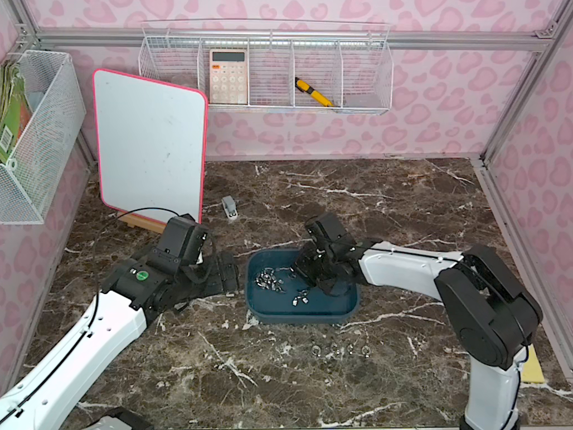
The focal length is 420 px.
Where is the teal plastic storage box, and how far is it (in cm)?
(276, 292), 95.7 cm
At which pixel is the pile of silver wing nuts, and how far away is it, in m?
(266, 279), 0.973 m
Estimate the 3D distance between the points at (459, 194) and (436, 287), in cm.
69.6
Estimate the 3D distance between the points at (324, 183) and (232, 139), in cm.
29.7
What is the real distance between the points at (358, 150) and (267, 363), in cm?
68.2
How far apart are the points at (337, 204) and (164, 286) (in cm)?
67.1
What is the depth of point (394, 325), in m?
0.91
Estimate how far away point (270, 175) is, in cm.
119.6
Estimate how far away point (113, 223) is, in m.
1.09
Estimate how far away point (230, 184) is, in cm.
117.8
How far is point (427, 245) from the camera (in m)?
1.04
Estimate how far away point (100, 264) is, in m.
1.02
